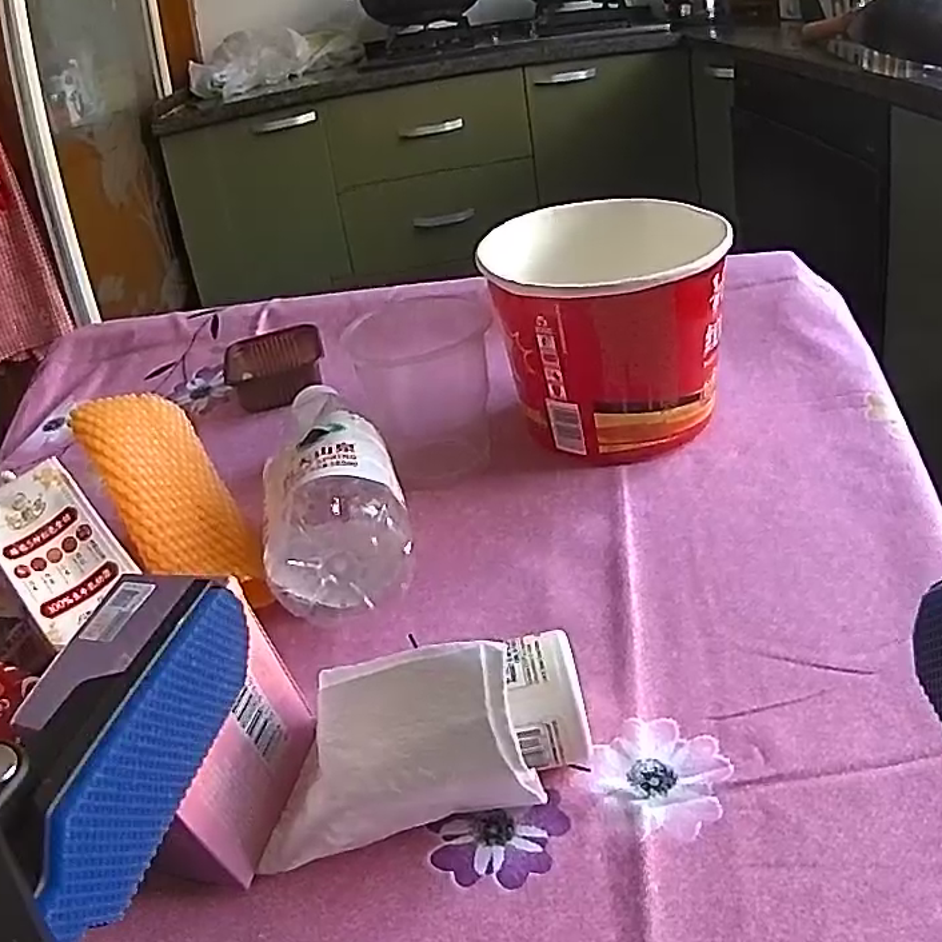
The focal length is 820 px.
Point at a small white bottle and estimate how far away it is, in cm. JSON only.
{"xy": [553, 694], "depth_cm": 23.9}
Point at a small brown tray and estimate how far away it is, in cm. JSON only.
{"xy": [275, 367], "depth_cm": 51.7}
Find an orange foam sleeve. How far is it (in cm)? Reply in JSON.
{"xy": [166, 487], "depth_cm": 33.9}
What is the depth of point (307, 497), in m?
0.31
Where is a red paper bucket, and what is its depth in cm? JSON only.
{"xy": [613, 340], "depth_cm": 37.8}
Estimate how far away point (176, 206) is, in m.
1.75
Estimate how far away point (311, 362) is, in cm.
51.5
